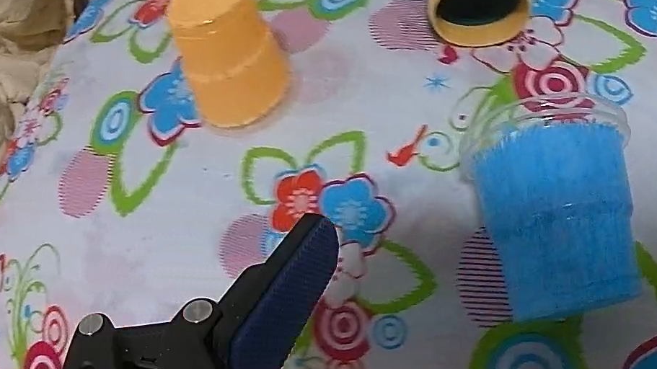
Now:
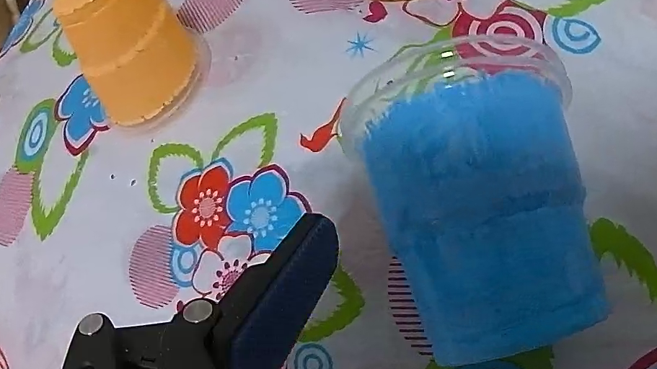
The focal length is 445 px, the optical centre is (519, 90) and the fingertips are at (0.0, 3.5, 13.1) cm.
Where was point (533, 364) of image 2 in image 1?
[565, 338]
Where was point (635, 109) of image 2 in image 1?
[655, 153]
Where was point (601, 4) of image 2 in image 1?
[635, 64]
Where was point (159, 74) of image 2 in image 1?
[258, 87]
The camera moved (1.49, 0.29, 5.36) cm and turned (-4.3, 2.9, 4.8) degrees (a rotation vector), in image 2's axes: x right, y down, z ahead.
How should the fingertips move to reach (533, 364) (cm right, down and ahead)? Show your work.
In image 1: (565, 338)
Lens distortion: significant, but it mostly cancels in the depth
Without the rotation = (565, 338) rotated by (4.3, -2.9, -4.8) degrees = (559, 291)
Disparity in y = 291 - 364 = -73 px
Pixels from centre = 291 - 90 = 201 px
Depth = (focal length * move down - pixels from centre * move ahead) / disparity = (445 * 0.29 - 201 * 5.36) / (-73) = (129.05 - 1077.36) / (-73) = -948.31 / (-73) = 13.0 cm
Right of the camera: about 0.5 cm
Down from the camera: about 9.3 cm
Offset = (right, down, depth) - fingertips = (0.5, 9.3, 13.0) - (0.0, 3.5, 13.1) = (0.5, 5.8, -0.1) cm
Would closing now pinch that exact spot? no
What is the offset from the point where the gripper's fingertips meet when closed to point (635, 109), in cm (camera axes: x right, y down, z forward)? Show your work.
In image 1: (655, 153)
Lens distortion: small
Without the rotation = (655, 153) rotated by (4.3, -2.9, -4.8) degrees = (633, 108)
Disparity in x = 633 - 635 = -2 px, too small to triangulate
Estimated depth: about 20.3 cm
Right of the camera = (x - centre x) * depth / focal length = (635 - 519) * 20.3 / 445 = 5.3 cm
Down from the camera = (y - centre y) * depth / focal length = (109 - 90) * 20.3 / 445 = 0.9 cm
Offset = (right, down, depth) - fingertips = (5.3, 0.9, 20.3) - (0.0, 3.5, 13.1) = (5.3, -2.6, 7.2) cm
Would closing now pinch that exact spot? no
